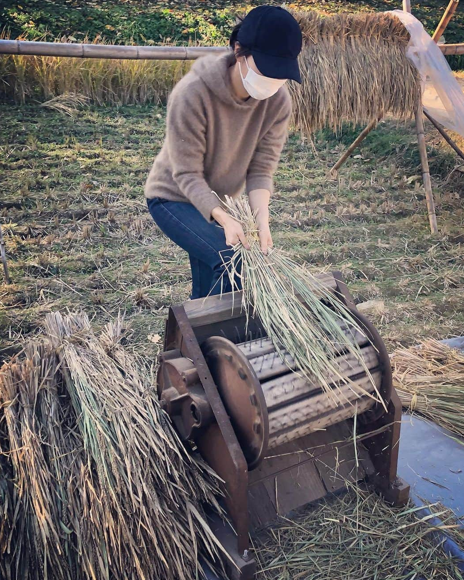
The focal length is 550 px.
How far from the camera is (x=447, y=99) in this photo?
5.24m

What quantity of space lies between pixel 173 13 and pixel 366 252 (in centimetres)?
690

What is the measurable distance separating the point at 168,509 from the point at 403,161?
5939 mm

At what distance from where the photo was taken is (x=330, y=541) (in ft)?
7.10

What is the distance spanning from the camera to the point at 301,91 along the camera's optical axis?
16.6ft

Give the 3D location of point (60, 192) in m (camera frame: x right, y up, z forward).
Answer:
(-1.66, 0.94, 5.32)

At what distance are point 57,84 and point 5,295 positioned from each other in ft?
13.0

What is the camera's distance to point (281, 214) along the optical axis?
222 inches

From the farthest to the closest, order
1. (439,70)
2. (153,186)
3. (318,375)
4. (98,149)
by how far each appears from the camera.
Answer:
(98,149) → (439,70) → (153,186) → (318,375)

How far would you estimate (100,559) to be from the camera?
6.24 feet

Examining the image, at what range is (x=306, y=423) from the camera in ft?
6.63

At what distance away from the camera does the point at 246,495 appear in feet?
6.36

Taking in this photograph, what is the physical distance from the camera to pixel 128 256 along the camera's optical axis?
463cm

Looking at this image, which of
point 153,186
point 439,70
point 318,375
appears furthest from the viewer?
point 439,70

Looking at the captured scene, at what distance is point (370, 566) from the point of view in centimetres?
209

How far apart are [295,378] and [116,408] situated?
0.71 m

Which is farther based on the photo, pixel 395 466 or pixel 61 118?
pixel 61 118

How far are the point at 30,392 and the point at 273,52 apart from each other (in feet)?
5.42

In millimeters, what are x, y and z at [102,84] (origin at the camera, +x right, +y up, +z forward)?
(-1641, 2594, 6969)

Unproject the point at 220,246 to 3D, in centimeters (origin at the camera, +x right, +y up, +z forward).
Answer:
(-5, 19, 243)

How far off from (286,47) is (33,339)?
173cm

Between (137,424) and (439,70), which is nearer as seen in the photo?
(137,424)
